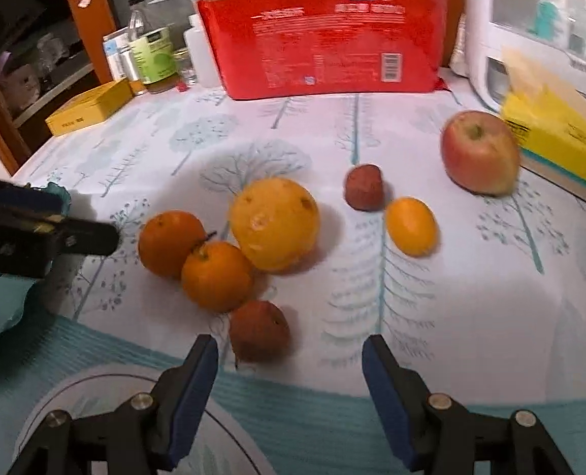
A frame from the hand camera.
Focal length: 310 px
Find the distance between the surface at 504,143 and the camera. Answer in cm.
Close to 17 cm.
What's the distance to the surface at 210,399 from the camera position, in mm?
About 140 mm.
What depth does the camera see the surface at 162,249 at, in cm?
It's about 17 cm away.
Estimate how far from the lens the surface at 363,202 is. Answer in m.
0.20 m.
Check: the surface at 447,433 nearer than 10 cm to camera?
Yes.
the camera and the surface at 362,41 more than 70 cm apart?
No.
